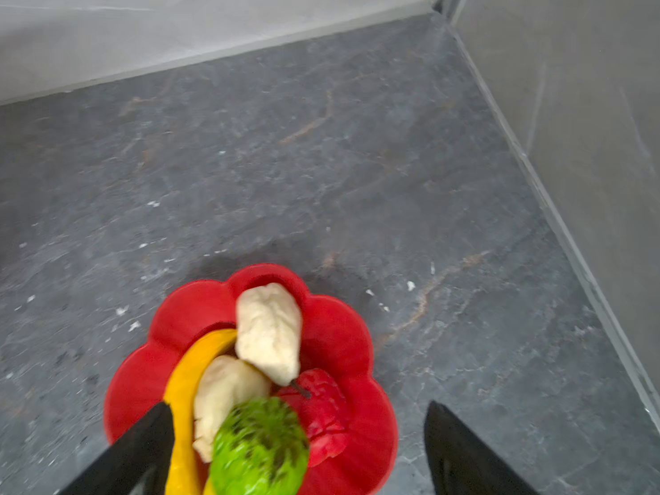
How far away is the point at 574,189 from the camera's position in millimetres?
414

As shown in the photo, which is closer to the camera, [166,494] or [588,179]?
[166,494]

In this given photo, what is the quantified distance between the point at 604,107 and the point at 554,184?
0.327ft

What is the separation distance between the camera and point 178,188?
0.374 meters

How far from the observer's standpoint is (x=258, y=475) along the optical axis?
0.185 meters

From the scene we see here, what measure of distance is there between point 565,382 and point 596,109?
286 mm

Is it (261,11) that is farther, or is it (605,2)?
(261,11)

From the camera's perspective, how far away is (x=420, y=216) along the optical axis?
1.245 feet

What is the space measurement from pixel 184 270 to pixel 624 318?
51.0cm

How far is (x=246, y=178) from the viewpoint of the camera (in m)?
0.383

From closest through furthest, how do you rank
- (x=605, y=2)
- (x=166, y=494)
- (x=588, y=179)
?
1. (x=166, y=494)
2. (x=605, y=2)
3. (x=588, y=179)

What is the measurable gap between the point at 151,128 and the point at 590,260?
23.87 inches

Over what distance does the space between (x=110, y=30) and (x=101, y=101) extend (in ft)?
0.299

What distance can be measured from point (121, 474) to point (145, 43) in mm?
541

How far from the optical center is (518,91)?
45.4 centimetres

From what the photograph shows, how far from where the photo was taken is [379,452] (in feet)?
0.853

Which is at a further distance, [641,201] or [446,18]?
[446,18]

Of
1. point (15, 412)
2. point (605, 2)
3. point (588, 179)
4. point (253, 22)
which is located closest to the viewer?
point (15, 412)

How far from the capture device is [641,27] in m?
0.315

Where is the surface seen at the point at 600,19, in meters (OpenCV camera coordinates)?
(0.283, -0.226, 0.344)

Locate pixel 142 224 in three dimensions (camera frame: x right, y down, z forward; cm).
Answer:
(-23.8, -2.7, 35.6)

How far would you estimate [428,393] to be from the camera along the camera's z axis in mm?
319

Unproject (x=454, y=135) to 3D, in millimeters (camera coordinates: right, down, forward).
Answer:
(164, -141, 418)
